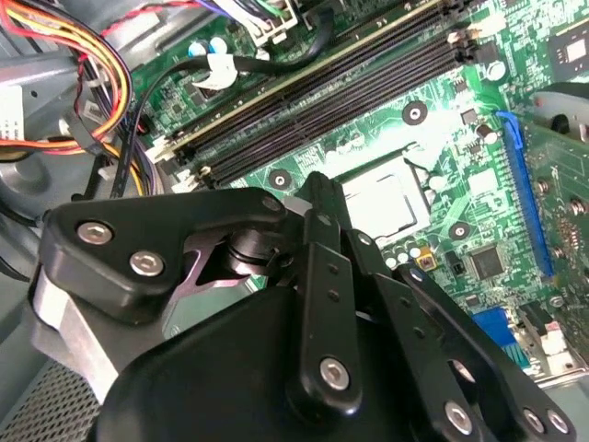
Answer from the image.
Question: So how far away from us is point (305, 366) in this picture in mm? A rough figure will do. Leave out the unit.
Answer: 62

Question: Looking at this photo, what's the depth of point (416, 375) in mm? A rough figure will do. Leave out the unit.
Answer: 72

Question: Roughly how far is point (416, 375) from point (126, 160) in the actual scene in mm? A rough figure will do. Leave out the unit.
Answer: 162

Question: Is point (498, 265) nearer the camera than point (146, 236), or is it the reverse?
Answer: point (146, 236)

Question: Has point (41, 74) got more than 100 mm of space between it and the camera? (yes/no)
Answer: yes

